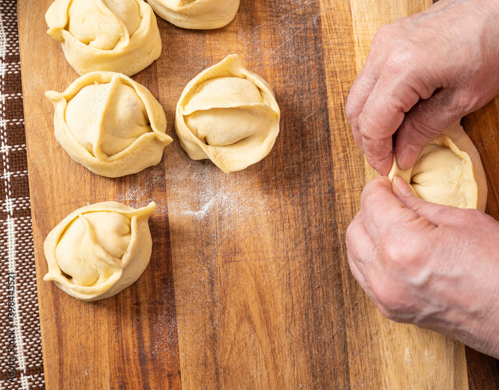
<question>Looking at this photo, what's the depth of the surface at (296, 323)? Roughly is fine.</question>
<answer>About 318 mm</answer>
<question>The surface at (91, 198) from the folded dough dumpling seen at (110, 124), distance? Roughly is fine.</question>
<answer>About 46 mm</answer>
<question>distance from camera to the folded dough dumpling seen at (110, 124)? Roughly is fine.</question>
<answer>About 296 mm</answer>
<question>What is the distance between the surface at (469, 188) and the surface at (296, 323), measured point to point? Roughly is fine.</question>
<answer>About 119 mm</answer>
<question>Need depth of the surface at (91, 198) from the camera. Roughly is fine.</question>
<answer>About 315 mm</answer>
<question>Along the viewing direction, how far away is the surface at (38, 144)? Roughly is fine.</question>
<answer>About 312 mm</answer>
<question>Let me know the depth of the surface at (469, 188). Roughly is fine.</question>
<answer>About 305 mm</answer>
